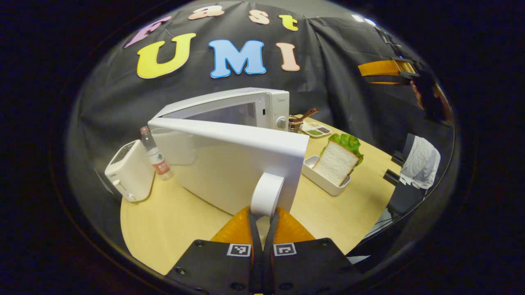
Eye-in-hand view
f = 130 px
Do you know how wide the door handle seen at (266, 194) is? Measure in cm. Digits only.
2.4

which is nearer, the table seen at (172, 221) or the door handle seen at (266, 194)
door handle

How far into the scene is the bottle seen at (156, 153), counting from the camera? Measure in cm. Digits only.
35.4

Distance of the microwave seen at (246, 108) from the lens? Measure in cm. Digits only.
46.7

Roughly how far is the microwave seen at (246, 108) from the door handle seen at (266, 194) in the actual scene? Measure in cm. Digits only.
42.3

